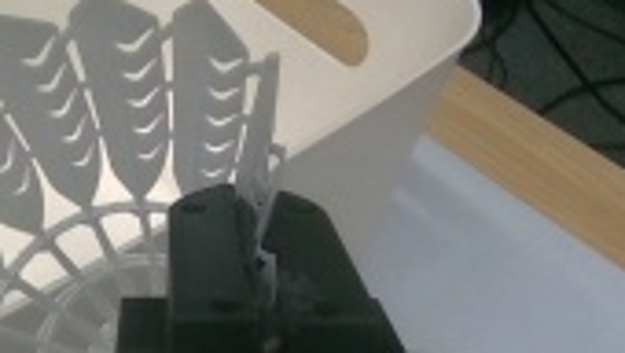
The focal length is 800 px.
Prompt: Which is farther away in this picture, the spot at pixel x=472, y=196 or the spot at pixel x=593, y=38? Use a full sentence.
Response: From the camera's viewpoint, the farther of the spot at pixel x=472, y=196 and the spot at pixel x=593, y=38 is the spot at pixel x=593, y=38.

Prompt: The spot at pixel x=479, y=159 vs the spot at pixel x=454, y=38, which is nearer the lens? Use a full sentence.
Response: Out of the spot at pixel x=479, y=159 and the spot at pixel x=454, y=38, closest to the camera is the spot at pixel x=454, y=38.

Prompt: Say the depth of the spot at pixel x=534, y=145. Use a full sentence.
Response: The range from the camera to the spot at pixel x=534, y=145 is 0.508 meters.

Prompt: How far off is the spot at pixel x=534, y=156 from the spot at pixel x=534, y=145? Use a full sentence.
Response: Between the spot at pixel x=534, y=145 and the spot at pixel x=534, y=156, the distance is 0.010 meters.

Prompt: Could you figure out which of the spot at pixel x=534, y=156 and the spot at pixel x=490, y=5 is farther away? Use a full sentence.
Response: Of the spot at pixel x=534, y=156 and the spot at pixel x=490, y=5, the more distant from the viewpoint is the spot at pixel x=490, y=5.

